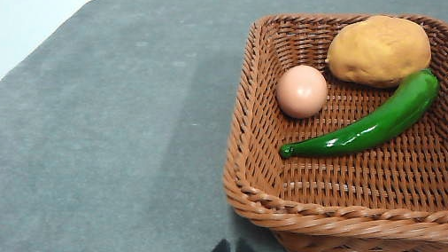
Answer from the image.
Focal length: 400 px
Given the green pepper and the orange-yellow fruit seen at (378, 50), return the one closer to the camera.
green pepper
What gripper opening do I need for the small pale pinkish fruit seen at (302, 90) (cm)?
4.2
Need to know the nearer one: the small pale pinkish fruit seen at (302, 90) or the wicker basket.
wicker basket
